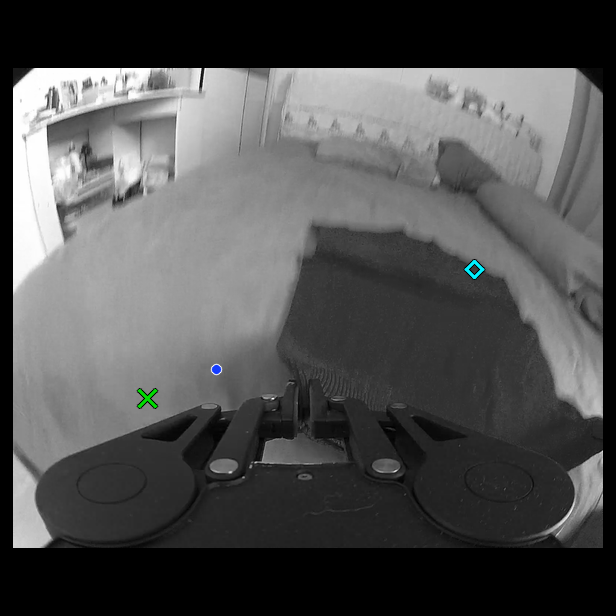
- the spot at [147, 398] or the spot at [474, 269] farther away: spot at [474, 269]
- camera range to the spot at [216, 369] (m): 0.26
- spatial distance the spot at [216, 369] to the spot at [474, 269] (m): 0.54
